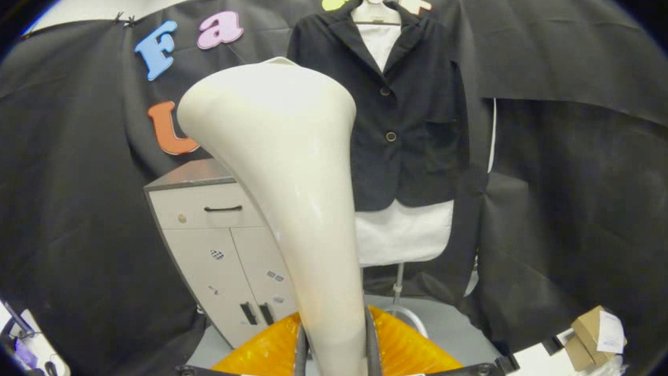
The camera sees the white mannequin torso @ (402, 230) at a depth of 61 cm.
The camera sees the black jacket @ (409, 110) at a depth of 56 cm.
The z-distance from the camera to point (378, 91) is 55 cm.
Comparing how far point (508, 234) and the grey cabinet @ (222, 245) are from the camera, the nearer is the grey cabinet @ (222, 245).
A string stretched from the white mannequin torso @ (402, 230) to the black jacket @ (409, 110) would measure 34 cm.
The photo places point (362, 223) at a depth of 60 cm.
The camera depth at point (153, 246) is 96 cm.
